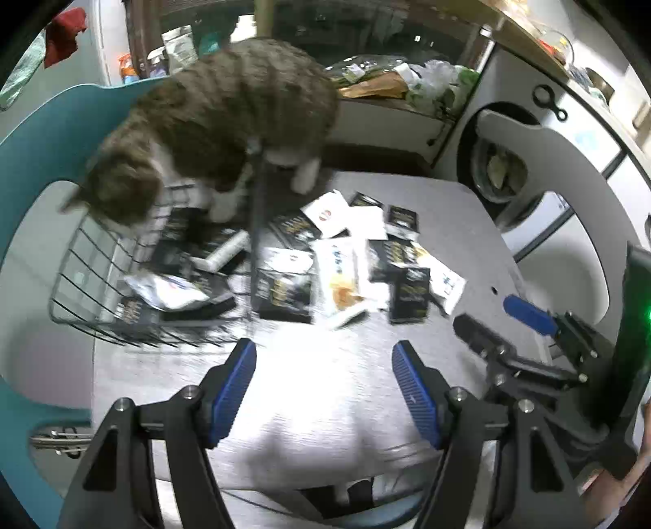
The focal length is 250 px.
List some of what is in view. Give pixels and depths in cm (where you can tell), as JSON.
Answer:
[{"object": "black wire basket", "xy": [102, 285]}, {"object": "grey table", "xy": [440, 204], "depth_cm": 39.6}, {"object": "white roll", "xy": [226, 254], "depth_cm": 25.0}, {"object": "grey chair", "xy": [570, 171]}, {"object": "tabby cat", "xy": [220, 122]}]

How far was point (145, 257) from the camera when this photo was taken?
10.85 inches

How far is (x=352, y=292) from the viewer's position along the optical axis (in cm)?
25.2

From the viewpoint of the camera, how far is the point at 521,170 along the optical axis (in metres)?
0.574

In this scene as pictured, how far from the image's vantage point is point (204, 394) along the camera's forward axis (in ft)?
0.245

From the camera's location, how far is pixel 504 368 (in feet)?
0.310

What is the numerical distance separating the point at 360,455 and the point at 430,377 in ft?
0.636

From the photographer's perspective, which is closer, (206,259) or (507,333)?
(206,259)

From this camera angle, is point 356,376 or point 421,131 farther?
point 421,131

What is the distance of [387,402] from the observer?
241 millimetres

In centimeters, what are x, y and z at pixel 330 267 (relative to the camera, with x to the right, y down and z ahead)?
(0.9, -0.9, 27.0)

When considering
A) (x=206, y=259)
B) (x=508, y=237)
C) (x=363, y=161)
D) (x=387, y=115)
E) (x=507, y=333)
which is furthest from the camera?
(x=363, y=161)

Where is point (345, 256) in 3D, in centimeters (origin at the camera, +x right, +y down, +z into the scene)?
(2.5, -2.2, 27.4)

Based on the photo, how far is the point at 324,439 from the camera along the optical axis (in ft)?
0.707

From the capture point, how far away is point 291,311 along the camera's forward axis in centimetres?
24.6

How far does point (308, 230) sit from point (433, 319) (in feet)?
0.625

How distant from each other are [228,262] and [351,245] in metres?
0.148

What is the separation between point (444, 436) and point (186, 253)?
0.941ft
